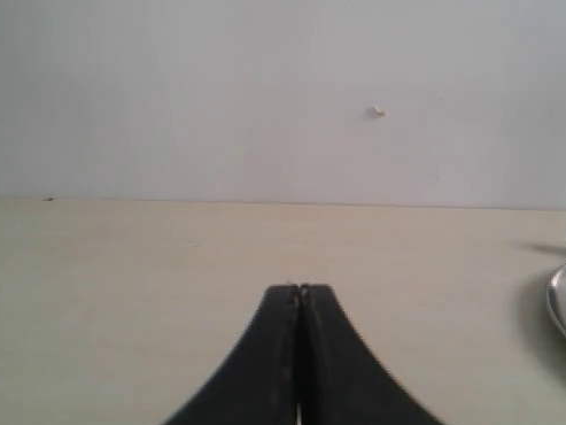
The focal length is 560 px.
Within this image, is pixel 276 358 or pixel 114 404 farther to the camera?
pixel 114 404

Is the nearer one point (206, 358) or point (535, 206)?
point (206, 358)

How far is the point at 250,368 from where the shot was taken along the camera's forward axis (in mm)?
84

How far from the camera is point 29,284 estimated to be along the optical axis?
1.607ft

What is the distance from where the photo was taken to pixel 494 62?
0.557 m

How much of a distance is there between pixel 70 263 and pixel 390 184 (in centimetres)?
34.0

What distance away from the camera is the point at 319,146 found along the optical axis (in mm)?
603

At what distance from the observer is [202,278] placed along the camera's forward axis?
507mm

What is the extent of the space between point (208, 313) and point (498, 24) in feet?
1.257

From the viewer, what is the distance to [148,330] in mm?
440

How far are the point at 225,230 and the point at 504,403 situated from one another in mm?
308

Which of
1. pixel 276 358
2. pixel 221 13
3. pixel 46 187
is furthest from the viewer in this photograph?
pixel 46 187

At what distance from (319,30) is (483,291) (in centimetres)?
28.5

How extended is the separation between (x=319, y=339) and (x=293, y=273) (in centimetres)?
42.5

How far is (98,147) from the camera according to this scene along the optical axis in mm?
598

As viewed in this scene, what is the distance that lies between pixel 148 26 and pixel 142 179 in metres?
0.168

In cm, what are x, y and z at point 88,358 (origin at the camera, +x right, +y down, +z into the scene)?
(-13.6, 10.2, 41.0)

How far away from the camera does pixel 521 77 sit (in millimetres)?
567

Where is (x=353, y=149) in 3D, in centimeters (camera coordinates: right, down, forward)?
(7.6, -6.8, 60.6)

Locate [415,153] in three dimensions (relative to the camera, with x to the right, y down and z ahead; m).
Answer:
(0.144, -0.064, 0.610)

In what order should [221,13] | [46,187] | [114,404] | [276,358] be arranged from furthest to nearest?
[46,187], [221,13], [114,404], [276,358]

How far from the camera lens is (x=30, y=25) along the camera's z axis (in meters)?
0.529
